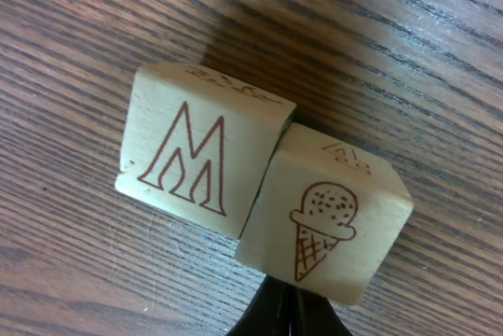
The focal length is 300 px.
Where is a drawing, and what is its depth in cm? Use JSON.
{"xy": [327, 210], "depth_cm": 6.1}
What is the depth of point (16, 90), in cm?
9.4
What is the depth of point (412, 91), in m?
0.081
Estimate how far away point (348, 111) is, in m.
0.084
